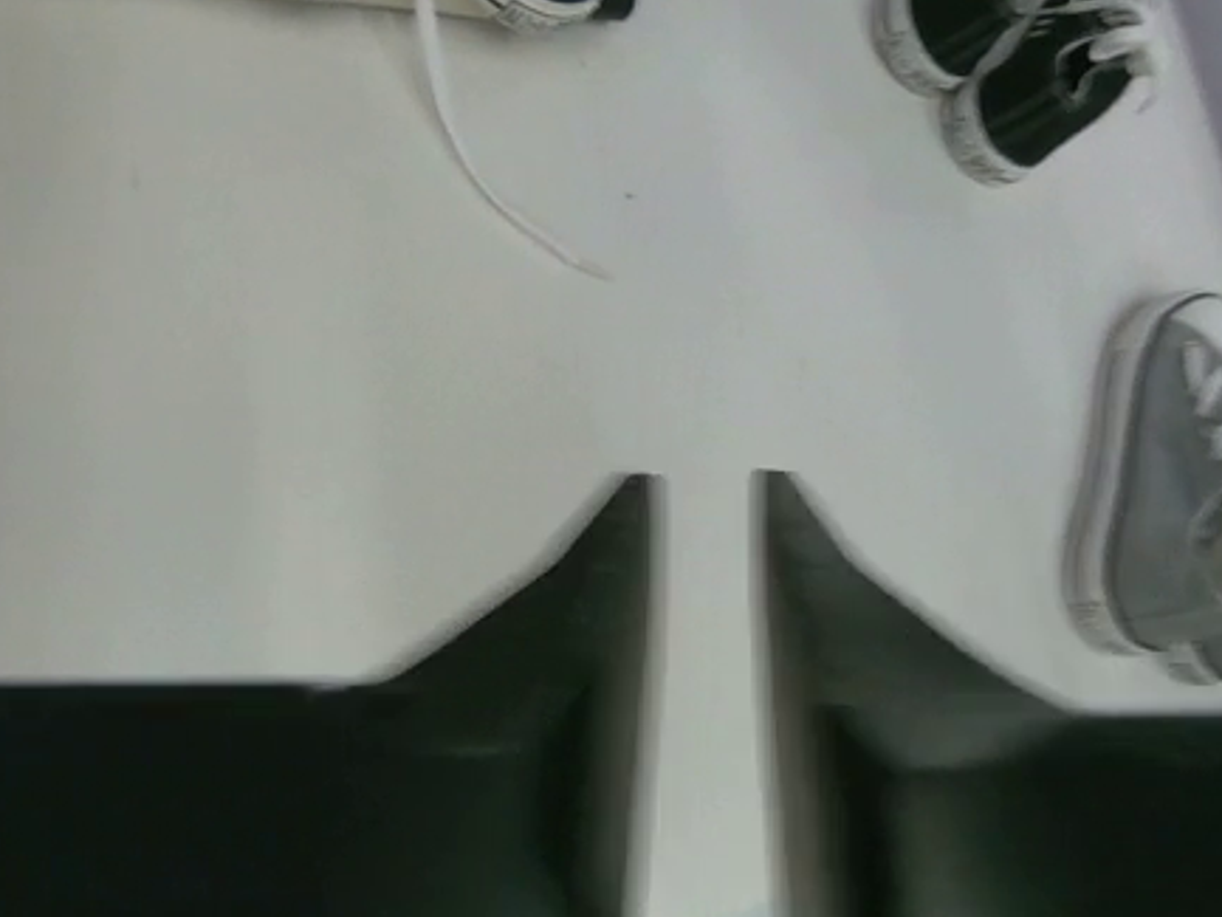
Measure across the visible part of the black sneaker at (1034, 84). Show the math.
Actual size: about 14.3 cm
Edge pixels: (948, 144), (1150, 5)
Size in pixels = sqrt((1150 - 948)^2 + (144 - 5)^2) = 245 px
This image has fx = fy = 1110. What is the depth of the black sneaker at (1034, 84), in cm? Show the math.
Distance = focal length * actual size / size in pixels = 1110 * 14.3 / 245 = 64.8 cm
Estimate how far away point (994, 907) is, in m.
0.034
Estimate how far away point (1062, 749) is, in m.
0.033
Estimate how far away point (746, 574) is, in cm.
45.9
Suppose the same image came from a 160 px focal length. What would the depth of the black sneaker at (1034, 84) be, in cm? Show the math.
Distance = focal length * actual size / size in pixels = 160 * 14.3 / 245 = 9.3 cm
